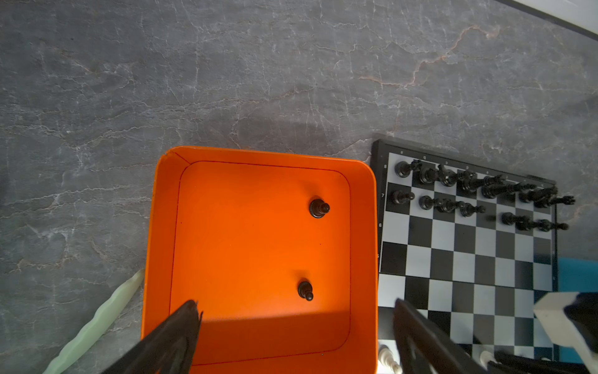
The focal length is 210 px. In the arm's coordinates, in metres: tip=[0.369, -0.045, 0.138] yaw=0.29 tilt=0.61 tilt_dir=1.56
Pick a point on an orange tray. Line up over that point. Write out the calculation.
Orange tray: at (237, 242)
Spot straight below the gripper: (270, 257)
Error right in the image ≈ -0.033 m
Error up in the image ≈ 0.015 m
Image right, in the arm's axes = (cos(yaw), sin(yaw)) = (cos(0.29), sin(0.29)) = (0.958, 0.286)
Image up, in the arm's axes = (-sin(yaw), cos(yaw)) = (-0.286, 0.958)
Move = error right · image right + error up · image up = -0.033 · (0.958, 0.286) + 0.015 · (-0.286, 0.958) = (-0.036, 0.005) m
Target = tip + move = (0.369, -0.045) + (-0.036, 0.005) = (0.333, -0.040) m
Length of the move = √((-0.036)² + 0.005²) = 0.036 m
Lined up before the move (within 0.02 m)? 0.036 ≥ 0.02, so no
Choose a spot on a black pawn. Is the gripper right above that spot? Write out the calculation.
Black pawn: at (401, 198)
Spot straight below the gripper: (270, 257)
Error right in the image ≈ 0.141 m
Error up in the image ≈ 0.058 m
Image right, in the arm's axes = (cos(yaw), sin(yaw)) = (cos(0.29), sin(0.29)) = (0.958, 0.286)
Image up, in the arm's axes = (-sin(yaw), cos(yaw)) = (-0.286, 0.958)
Move = error right · image right + error up · image up = 0.141 · (0.958, 0.286) + 0.058 · (-0.286, 0.958) = (0.118, 0.096) m
Target = tip + move = (0.369, -0.045) + (0.118, 0.096) = (0.487, 0.051) m
Length of the move = √(0.118² + 0.096²) = 0.152 m
Lined up (within 0.02 m)? 0.152 ≥ 0.02, so no
